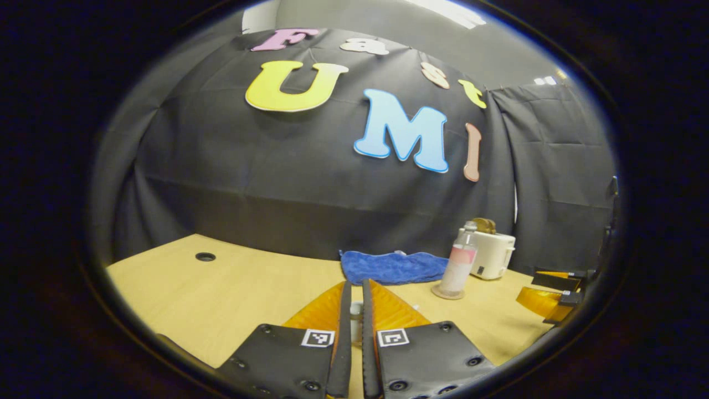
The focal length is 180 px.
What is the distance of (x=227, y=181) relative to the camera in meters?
0.431

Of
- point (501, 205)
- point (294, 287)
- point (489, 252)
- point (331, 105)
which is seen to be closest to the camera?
point (294, 287)

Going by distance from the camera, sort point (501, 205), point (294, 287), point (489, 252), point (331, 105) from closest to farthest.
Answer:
1. point (294, 287)
2. point (489, 252)
3. point (331, 105)
4. point (501, 205)

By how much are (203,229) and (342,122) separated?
62.9 centimetres

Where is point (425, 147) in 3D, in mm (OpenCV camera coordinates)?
(265, -239, 597)

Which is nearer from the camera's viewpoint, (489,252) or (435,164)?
(489,252)

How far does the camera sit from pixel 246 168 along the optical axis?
1.470ft

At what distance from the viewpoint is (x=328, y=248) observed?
53.9cm

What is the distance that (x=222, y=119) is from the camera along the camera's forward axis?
1.298 feet

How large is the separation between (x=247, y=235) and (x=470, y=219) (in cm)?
85.7

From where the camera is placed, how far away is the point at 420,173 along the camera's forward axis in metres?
0.600

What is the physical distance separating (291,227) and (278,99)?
0.471m

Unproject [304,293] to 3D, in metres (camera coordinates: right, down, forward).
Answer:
(-0.099, 0.202, 0.298)

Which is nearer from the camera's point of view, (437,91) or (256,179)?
(256,179)

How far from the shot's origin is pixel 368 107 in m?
0.558

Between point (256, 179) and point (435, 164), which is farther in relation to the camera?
point (435, 164)

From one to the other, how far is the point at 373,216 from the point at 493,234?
41.2cm

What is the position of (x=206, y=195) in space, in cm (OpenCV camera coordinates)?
(-46.7, -2.8, 41.7)

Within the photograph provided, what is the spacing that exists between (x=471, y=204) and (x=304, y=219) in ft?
2.211

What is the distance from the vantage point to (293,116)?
48.3cm

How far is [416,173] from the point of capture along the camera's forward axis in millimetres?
597

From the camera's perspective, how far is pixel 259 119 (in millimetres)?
443

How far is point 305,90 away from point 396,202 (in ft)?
1.813
